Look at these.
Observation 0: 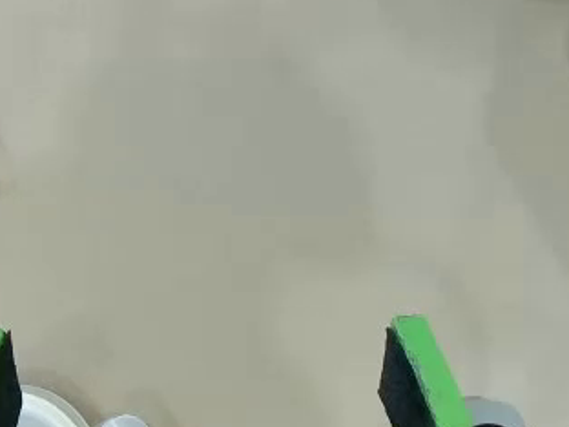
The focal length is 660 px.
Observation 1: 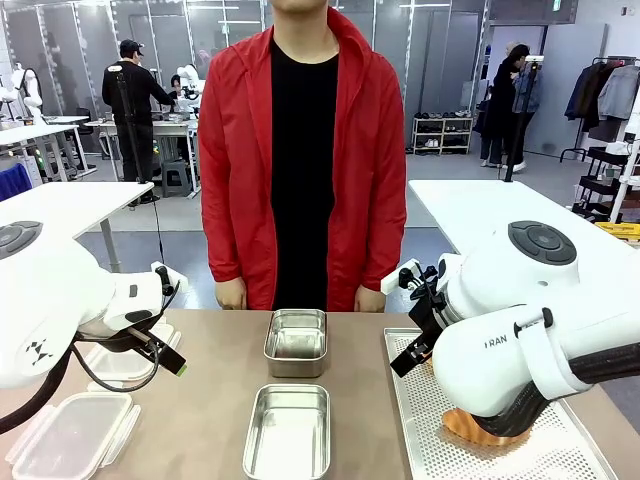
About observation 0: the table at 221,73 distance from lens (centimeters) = 25
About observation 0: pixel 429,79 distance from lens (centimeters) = 26
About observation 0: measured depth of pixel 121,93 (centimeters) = 25
